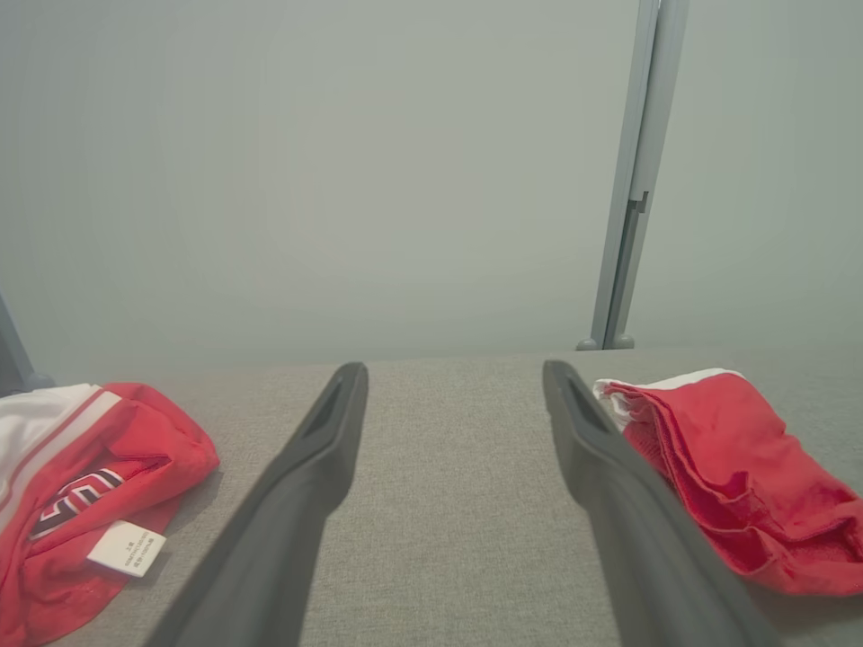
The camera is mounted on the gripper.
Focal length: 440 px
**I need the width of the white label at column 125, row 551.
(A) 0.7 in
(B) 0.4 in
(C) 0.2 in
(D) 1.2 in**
(D) 1.2 in

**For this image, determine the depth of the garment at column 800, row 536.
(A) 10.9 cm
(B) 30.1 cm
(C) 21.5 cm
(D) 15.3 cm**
(C) 21.5 cm

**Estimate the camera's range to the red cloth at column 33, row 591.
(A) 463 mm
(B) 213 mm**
(B) 213 mm

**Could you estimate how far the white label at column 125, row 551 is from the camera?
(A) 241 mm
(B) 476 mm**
(A) 241 mm

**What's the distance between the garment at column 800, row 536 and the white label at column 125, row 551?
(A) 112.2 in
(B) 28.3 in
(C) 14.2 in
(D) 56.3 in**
(C) 14.2 in

